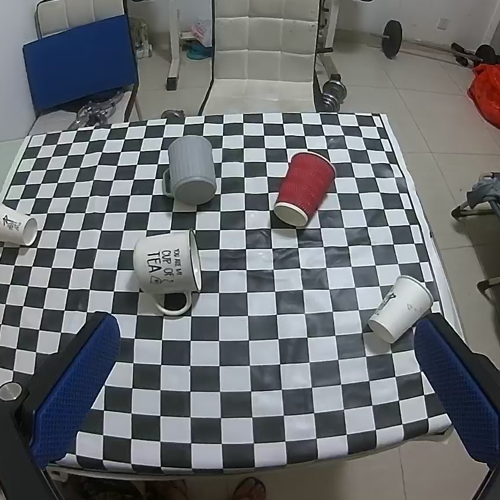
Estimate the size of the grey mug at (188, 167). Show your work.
Actual size ≈ 12.8 cm
Opposite edges: (187, 135), (191, 204)
Apparent size = sqrt((191 - 187)^2 + (204 - 135)^2) = 69 px
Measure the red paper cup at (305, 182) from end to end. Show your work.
Actual size ≈ 13.2 cm
Opposite edges: (286, 222), (319, 155)
Apparent size = sqrt((319 - 286)^2 + (222 - 155)^2) = 75 px
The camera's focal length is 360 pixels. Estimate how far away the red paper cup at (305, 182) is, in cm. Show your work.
Depth = focal length * actual size / apparent size = 360 * 13.2 / 75 = 63.4 cm
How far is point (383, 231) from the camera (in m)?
0.638
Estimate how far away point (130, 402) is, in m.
0.442
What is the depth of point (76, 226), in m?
0.605
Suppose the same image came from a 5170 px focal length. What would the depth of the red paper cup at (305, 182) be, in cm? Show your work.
Depth = focal length * actual size / apparent size = 5170 * 13.2 / 75 = 909.9 cm
